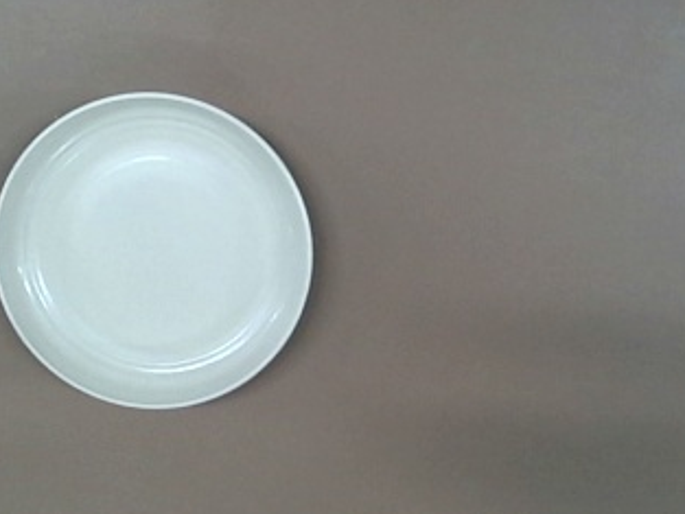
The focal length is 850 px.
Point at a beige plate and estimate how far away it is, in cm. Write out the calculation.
Location: (152, 252)
Edges: (153, 92), (153, 410)
Size in pixels = 410 − 92 = 318 px
Actual size ≈ 20.2 cm
Distance = focal length × actual size ÷ size in pixels = 850 × 20.2 ÷ 318 = 54.0 cm
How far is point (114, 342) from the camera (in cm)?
55.4
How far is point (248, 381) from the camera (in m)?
0.56
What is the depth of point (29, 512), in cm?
57.6
